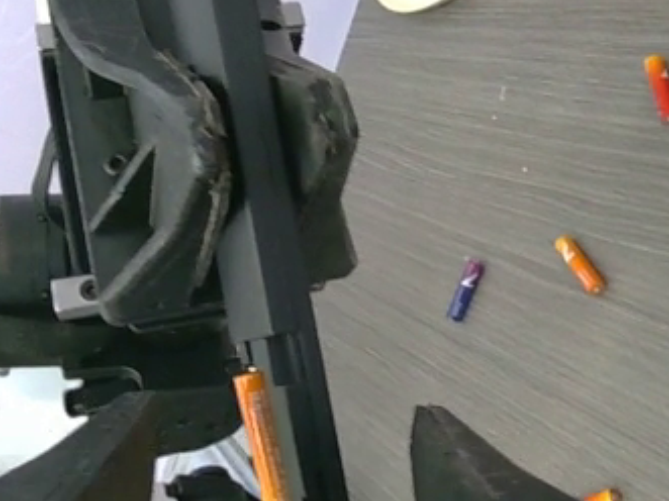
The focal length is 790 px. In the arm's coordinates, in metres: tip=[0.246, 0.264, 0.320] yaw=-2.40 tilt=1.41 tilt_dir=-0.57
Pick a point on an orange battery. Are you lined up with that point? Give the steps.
Orange battery: at (249, 384)
Going straight down, the gripper lands at: (281, 409)
Error right in the picture ≈ -0.007 m
Error up in the picture ≈ 0.006 m
Picture right, in the arm's axes = (cos(yaw), sin(yaw)) = (cos(-2.40), sin(-2.40)) = (-0.737, -0.675)
Picture up, in the arm's axes = (-sin(yaw), cos(yaw)) = (0.675, -0.737)
Move = error right × picture right + error up × picture up = -0.007 × (-0.737, -0.675) + 0.006 × (0.675, -0.737) = (0.009, 0.000) m
New position = tip + move = (0.246, 0.264) + (0.009, 0.000) = (0.255, 0.264) m
Distance to move = √(0.009² + 0.000²) = 0.009 m
Lined up (within 0.02 m)? 0.009 < 0.02, so yes
